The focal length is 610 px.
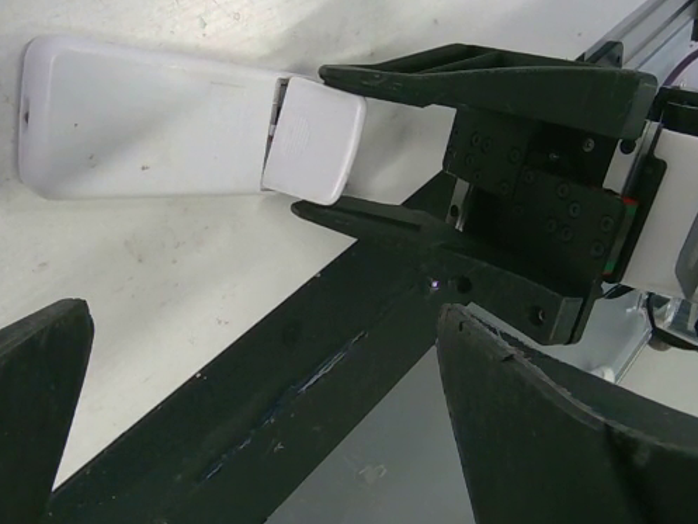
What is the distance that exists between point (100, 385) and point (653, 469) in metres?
0.233

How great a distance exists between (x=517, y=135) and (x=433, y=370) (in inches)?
10.01

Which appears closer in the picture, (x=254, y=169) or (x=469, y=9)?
(x=254, y=169)

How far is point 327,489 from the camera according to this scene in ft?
1.375

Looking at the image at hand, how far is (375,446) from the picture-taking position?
449 millimetres

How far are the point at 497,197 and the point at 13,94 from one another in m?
0.207

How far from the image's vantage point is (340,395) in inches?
15.39

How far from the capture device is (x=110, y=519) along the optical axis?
0.279m

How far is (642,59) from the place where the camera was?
1.969 feet

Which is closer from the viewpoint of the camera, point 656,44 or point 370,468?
point 370,468

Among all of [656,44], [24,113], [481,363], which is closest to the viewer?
[481,363]

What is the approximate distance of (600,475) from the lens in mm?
76

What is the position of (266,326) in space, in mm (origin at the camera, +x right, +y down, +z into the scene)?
(-44, 34, 321)

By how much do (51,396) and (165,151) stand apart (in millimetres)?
121

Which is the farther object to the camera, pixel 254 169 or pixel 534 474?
pixel 254 169

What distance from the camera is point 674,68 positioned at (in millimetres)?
675

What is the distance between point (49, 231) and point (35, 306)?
3.0 cm

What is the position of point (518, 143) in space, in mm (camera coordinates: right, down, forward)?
(71, -50, 264)

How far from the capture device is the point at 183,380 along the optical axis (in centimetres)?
28.7

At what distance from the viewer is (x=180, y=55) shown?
23.0 centimetres

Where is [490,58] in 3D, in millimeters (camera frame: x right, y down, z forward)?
(61, -88, 268)

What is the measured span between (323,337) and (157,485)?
122mm

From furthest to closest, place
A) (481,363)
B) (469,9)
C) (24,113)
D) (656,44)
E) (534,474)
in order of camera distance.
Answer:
(656,44)
(469,9)
(24,113)
(481,363)
(534,474)
